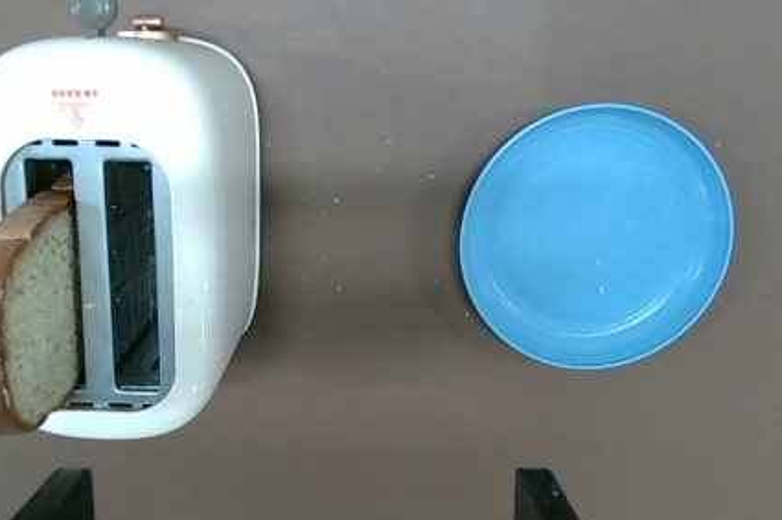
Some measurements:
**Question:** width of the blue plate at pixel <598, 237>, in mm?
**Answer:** It measures about 199 mm.

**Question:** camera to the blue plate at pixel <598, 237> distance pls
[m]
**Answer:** The depth is 0.532 m.

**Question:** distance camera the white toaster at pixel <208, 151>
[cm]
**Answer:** Somewhere near 37.3 cm.

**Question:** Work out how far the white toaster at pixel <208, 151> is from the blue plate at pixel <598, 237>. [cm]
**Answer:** Estimated: 30.8 cm.

